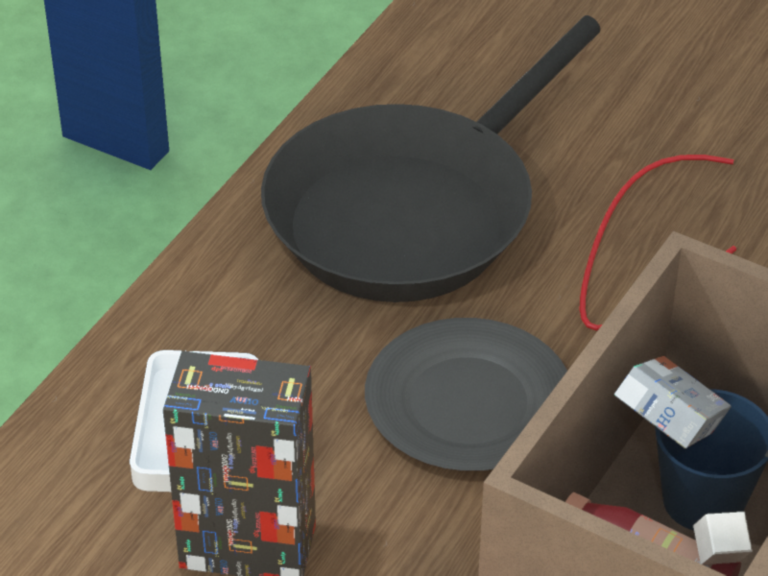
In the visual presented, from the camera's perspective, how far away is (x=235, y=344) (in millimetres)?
1760

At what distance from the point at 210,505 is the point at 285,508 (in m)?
0.057

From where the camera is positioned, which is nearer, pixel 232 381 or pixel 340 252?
pixel 232 381

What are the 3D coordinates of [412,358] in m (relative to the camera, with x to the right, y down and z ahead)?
(0.024, 0.059, 1.735)

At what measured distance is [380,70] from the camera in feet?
6.653

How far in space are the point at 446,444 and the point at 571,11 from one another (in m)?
0.607

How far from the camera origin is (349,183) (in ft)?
6.239

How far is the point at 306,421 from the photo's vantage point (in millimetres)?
1504

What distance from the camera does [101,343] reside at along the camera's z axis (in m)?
1.760

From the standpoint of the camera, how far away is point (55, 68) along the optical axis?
10.615 feet

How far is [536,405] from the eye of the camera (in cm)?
170.0

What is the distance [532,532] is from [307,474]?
0.194 meters

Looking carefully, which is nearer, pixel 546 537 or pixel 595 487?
pixel 546 537

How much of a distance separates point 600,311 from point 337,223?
25.3cm

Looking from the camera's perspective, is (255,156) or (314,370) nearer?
(314,370)

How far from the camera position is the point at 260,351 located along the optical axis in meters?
1.754

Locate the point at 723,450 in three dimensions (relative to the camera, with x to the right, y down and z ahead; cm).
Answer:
(26.8, 12.8, 163.5)
